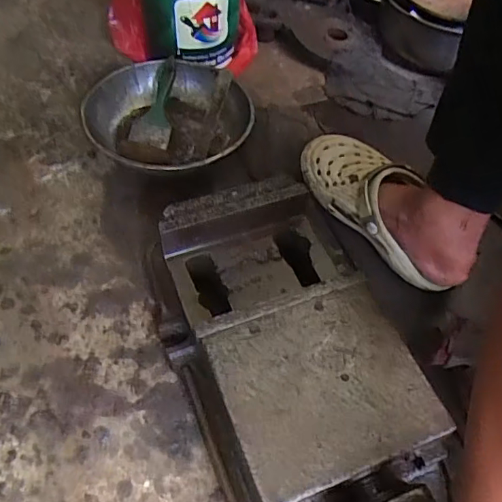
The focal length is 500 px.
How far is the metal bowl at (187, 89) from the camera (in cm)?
77.2
